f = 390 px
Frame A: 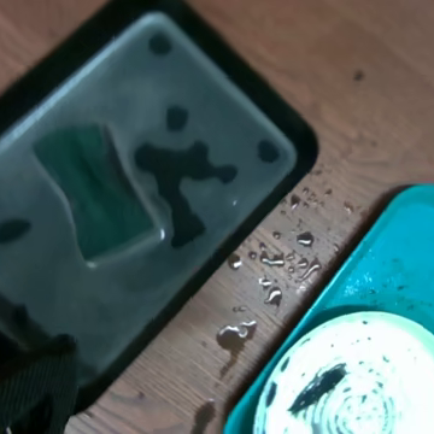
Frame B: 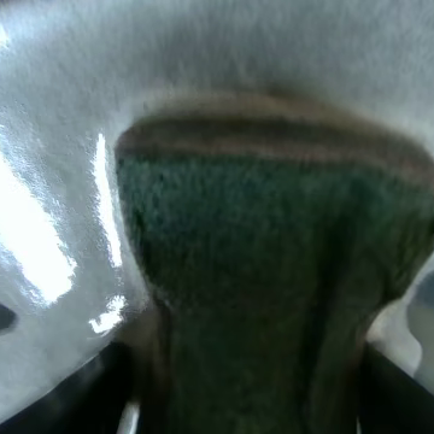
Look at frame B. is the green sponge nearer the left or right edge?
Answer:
right
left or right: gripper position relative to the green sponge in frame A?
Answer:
right
